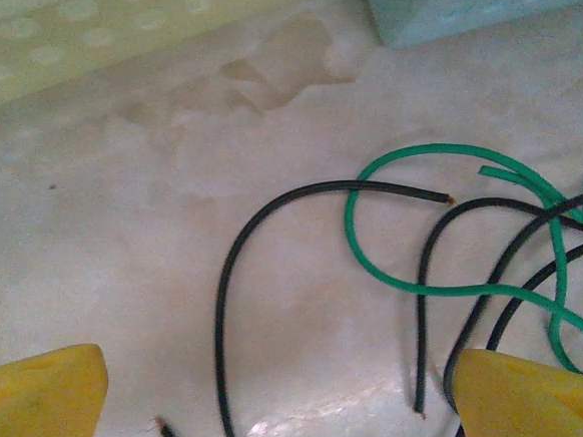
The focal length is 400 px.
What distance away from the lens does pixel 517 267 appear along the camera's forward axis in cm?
14.5

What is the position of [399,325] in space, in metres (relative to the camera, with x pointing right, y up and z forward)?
(0.037, -0.037, 0.138)

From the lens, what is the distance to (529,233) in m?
0.140

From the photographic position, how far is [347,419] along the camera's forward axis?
134 millimetres

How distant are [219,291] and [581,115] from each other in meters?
0.147

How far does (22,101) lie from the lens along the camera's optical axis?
123 millimetres

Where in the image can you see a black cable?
(221, 301)

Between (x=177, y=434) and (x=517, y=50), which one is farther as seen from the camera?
(x=517, y=50)

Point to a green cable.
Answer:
[406,285]

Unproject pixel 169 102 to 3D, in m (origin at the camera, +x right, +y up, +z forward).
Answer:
(-0.040, 0.038, 0.130)

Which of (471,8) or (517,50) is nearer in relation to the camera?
(471,8)

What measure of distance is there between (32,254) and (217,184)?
2.49 inches

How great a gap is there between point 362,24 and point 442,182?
63 millimetres

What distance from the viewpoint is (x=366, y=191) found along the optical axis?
138 mm

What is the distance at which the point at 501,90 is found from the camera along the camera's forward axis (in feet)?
0.480

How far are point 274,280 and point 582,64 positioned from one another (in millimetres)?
140

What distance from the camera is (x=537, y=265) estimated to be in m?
0.146

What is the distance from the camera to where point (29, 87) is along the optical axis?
11.7 cm
